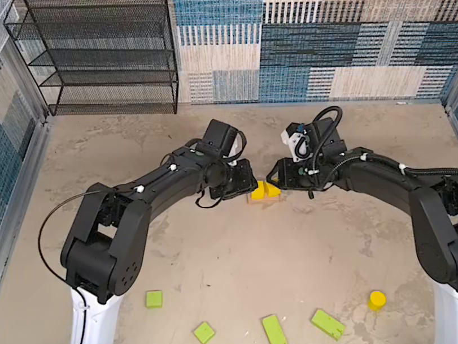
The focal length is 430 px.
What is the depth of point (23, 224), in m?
1.010
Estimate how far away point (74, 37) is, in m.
1.088
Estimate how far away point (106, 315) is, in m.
0.574
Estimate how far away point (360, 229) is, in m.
0.981
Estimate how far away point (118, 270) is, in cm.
54.4
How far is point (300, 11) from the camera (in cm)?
104.7
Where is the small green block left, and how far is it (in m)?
(154, 299), 0.873 m
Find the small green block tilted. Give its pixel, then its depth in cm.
(203, 332), 83.4 cm
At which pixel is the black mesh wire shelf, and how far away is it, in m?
(88, 50), 1.122 m
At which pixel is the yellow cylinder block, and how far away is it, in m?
(378, 299), 0.857 m
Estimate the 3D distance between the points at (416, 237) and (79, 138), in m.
0.890
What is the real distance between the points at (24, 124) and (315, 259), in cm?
86.6
